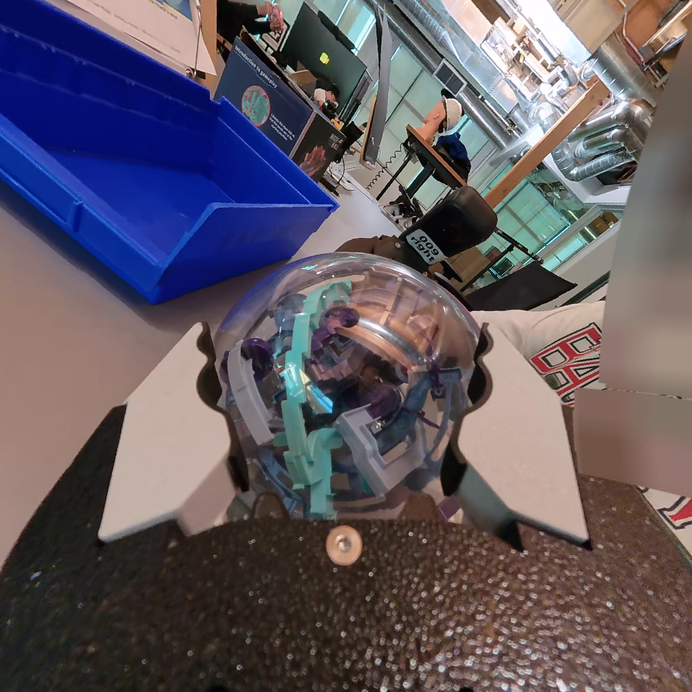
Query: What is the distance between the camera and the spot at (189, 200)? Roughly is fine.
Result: About 36 centimetres from the camera.
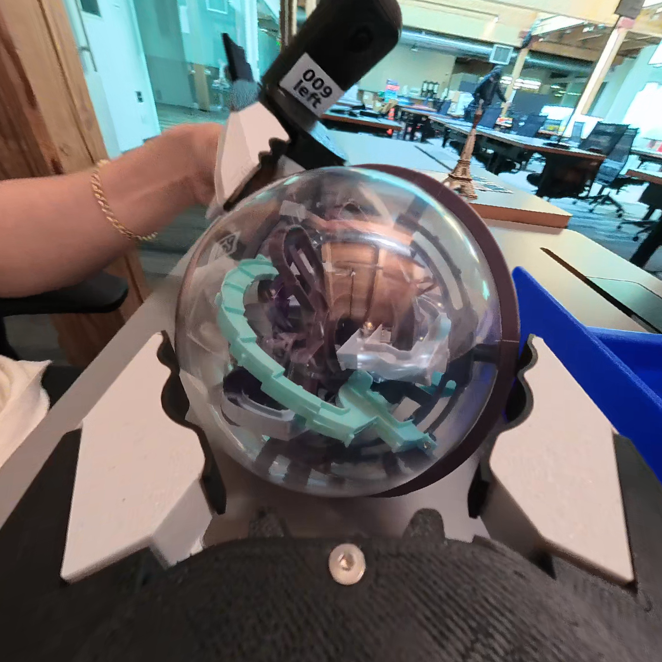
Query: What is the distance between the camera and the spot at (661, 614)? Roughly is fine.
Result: About 4 centimetres from the camera.
